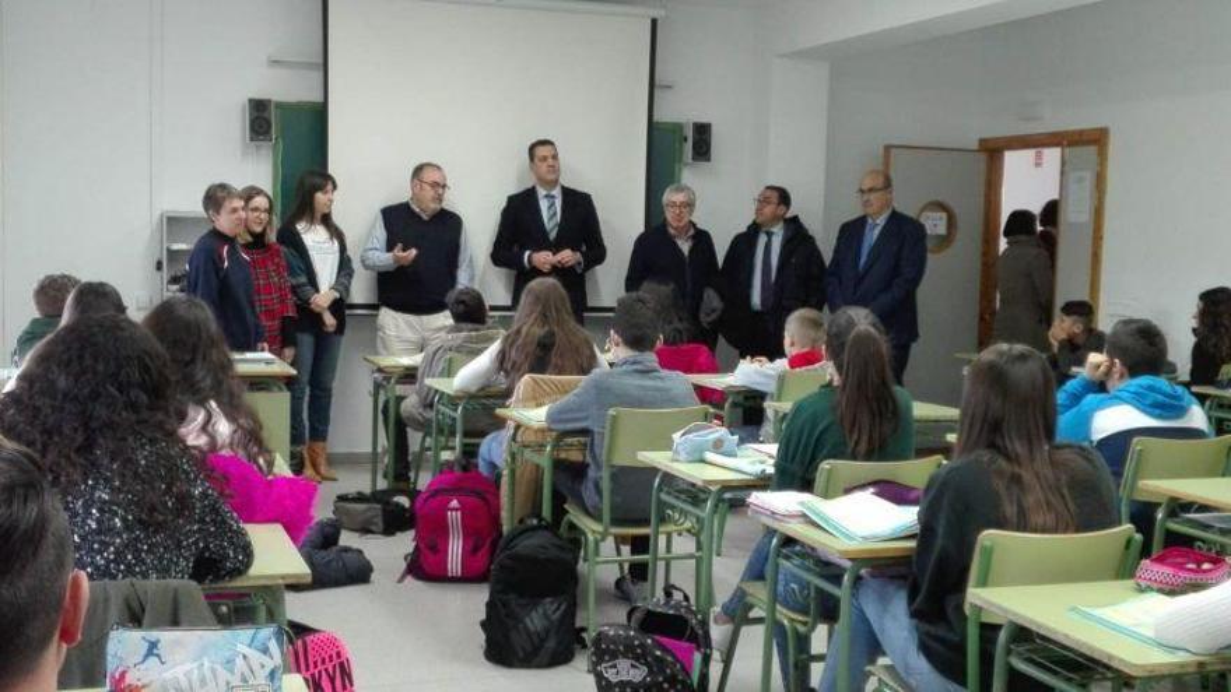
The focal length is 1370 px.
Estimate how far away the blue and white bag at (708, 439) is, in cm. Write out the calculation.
Edges: (671, 444), (738, 436)
Physical size ≈ 20.1 cm
Size in pixels = √((738 - 671)² + (444 - 436)²) = 67 px
Distance = focal length × physical size / size in pixels = 1370 × 20.1 / 67 = 411.0 cm
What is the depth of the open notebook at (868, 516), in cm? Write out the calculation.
Edges: (802, 509), (919, 509)
Physical size ≈ 26.7 cm
Size in pixels = 919 - 802 = 117 px
Distance = focal length × physical size / size in pixels = 1370 × 26.7 / 117 = 312.6 cm
